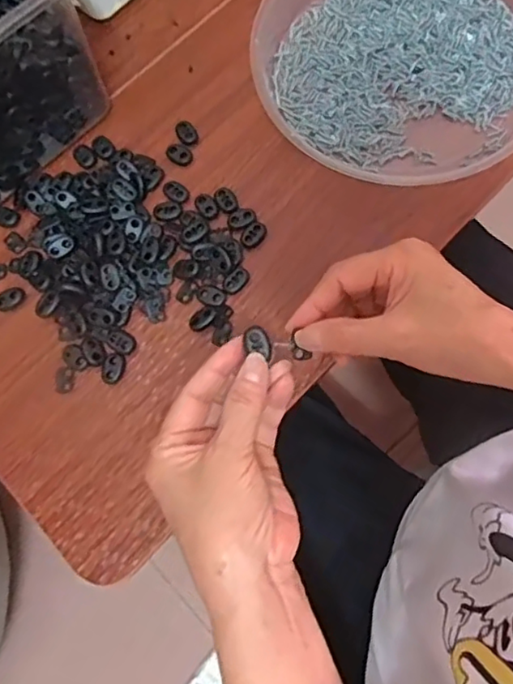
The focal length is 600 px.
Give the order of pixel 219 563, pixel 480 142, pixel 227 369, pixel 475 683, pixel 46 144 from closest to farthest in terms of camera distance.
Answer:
pixel 475 683 → pixel 219 563 → pixel 227 369 → pixel 480 142 → pixel 46 144

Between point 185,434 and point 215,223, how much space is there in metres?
0.18

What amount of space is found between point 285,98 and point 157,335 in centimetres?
21.3

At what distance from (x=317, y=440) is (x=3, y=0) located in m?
0.43

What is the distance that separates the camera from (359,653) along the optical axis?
0.43 meters

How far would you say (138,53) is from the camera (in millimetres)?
505

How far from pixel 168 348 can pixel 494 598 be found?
0.866 ft

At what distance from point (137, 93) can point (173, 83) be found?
3.2 centimetres

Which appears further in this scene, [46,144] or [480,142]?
[46,144]

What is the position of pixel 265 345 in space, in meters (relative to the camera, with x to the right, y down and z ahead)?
(0.006, 0.000, 0.347)

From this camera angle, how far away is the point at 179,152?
47.0cm

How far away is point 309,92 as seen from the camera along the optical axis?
1.524 feet

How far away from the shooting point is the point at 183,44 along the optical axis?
50.2cm

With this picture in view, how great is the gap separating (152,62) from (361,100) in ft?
0.61

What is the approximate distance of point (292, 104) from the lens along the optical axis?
0.46 meters

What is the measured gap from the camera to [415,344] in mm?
310

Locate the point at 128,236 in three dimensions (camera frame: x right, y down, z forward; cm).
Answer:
(-9.4, -8.2, 45.3)

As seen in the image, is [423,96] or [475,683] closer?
[475,683]

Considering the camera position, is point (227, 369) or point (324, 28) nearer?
point (227, 369)

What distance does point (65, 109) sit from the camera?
48.6cm

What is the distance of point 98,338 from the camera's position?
44.8cm

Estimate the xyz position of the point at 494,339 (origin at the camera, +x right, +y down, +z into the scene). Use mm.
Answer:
(127, -3, 309)

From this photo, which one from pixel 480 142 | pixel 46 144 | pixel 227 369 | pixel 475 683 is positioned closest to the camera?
pixel 475 683
